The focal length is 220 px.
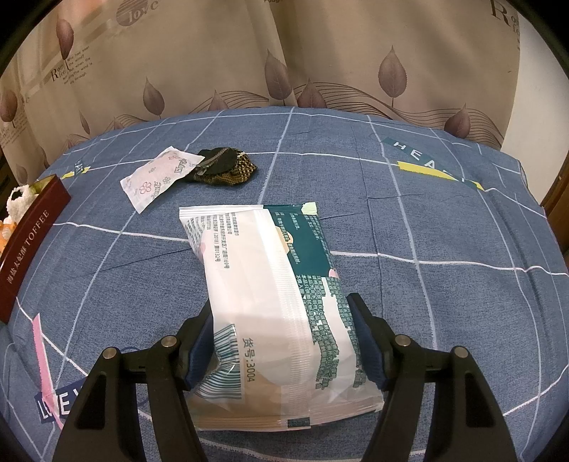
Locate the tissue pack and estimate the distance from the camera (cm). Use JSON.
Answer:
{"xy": [270, 284], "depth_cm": 9.4}

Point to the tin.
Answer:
(32, 235)

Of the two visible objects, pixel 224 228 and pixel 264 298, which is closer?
pixel 264 298

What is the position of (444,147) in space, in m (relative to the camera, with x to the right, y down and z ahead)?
(0.244, -0.142, 0.242)

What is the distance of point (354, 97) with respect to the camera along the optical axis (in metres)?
0.290

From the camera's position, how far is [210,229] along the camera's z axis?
11.0cm

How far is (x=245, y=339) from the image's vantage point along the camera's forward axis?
0.078m

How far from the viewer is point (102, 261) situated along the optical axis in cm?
13.9

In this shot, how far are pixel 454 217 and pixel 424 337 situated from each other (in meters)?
0.122

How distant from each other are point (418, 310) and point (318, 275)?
7.1 centimetres

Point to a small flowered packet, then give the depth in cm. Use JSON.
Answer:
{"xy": [157, 178], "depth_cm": 17.9}

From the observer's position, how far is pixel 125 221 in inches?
6.61

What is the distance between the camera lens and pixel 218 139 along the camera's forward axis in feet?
0.829

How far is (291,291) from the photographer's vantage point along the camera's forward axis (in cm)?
9.3

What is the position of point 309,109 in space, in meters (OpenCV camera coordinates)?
(0.042, -0.208, 0.300)

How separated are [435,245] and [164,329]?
0.645 ft

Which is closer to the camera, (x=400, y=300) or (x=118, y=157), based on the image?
(x=400, y=300)

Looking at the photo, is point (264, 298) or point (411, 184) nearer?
point (264, 298)

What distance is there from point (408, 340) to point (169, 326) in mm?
124

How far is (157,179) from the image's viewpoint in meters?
0.178

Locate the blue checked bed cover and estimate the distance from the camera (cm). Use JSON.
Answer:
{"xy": [445, 284], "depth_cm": 11.9}

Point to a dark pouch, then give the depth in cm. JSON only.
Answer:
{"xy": [224, 171], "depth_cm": 18.1}
